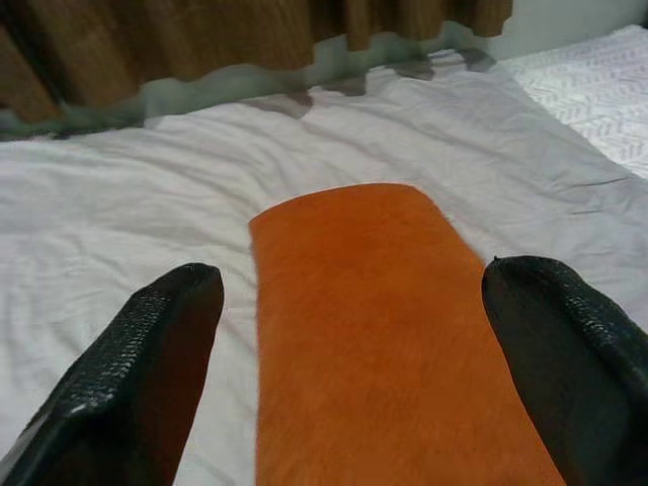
Q1. Give me the depth of pixel (x=243, y=211). (in mm) Digits only.
A1. 613

Q2. Could you estimate how far pixel (x=334, y=431) is from the camera in mm? Digits only.
A2. 231

Q3. depth from camera for pixel (x=574, y=338)
(in mm) Digits only.
A3. 67

Q4. Which one is more in the foreground, pixel (x=565, y=98) or pixel (x=440, y=311)?
A4. pixel (x=440, y=311)

Q5. how far is pixel (x=440, y=311) from pixel (x=243, y=211) in real life
(in mm) Digits only.
A5. 397

